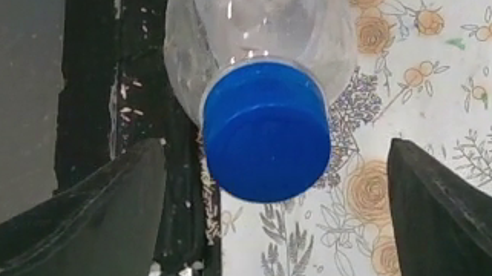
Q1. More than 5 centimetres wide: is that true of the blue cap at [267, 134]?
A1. no

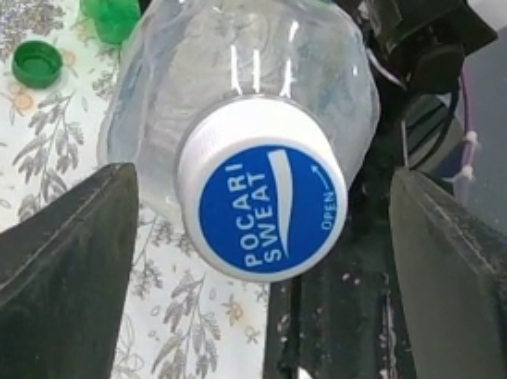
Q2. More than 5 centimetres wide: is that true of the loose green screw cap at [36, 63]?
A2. no

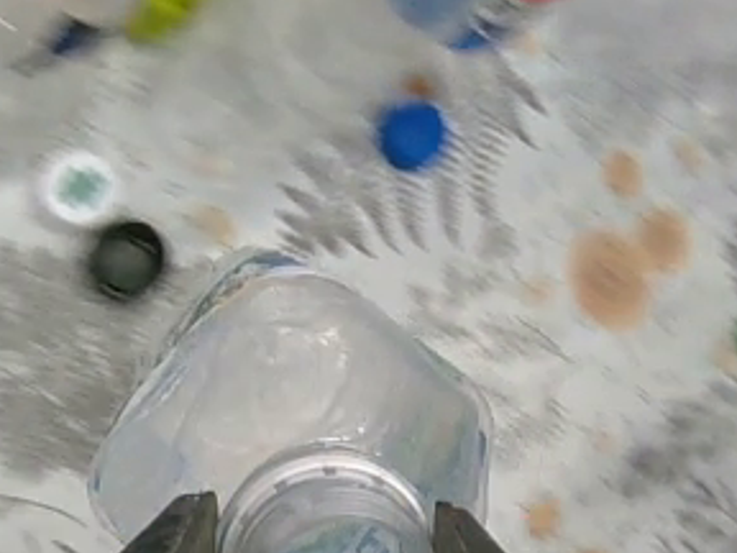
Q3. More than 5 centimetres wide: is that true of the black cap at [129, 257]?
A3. no

